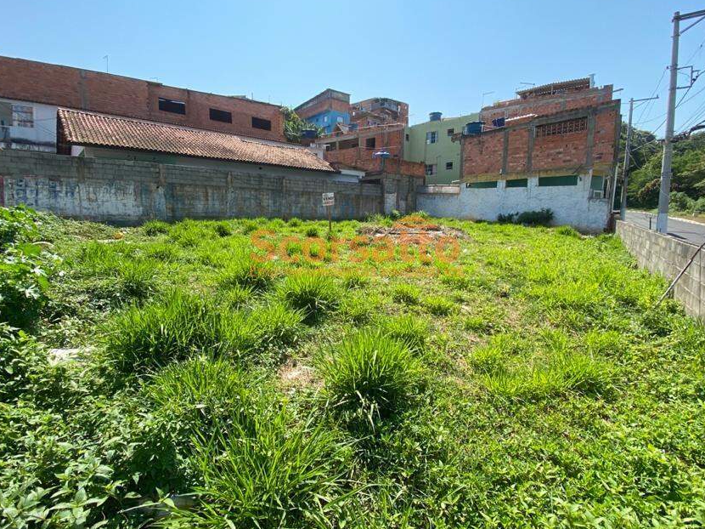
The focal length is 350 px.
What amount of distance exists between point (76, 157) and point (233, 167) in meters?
7.60

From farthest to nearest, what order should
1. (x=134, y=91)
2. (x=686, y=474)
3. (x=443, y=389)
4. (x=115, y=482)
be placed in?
1. (x=134, y=91)
2. (x=443, y=389)
3. (x=686, y=474)
4. (x=115, y=482)

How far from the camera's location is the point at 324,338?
3.86 m

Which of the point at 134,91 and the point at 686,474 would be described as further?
the point at 134,91

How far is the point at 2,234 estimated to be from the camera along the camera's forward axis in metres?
4.83

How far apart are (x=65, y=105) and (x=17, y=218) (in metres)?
20.6

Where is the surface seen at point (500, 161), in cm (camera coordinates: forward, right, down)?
(1900, 812, -568)

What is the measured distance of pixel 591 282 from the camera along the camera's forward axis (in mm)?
5682

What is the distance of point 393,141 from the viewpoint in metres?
30.0

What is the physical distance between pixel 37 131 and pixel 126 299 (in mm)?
22255

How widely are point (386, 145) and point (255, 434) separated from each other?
30.3 m

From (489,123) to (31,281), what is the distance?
31001mm

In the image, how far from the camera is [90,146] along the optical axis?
13.8 m

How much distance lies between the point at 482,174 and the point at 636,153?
3447 centimetres

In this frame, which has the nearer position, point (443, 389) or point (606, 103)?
point (443, 389)

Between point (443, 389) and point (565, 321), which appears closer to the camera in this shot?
point (443, 389)

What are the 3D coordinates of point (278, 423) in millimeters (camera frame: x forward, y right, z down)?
(2247, -457, 971)

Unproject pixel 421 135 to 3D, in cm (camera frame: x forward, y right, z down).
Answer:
(3092, 619, -1153)

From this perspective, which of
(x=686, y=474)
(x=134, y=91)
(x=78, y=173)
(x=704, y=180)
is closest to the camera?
(x=686, y=474)

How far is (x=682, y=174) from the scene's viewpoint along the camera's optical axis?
33.7 metres

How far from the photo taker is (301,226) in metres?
12.5

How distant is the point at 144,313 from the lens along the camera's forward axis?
331cm

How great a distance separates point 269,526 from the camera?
70.2 inches
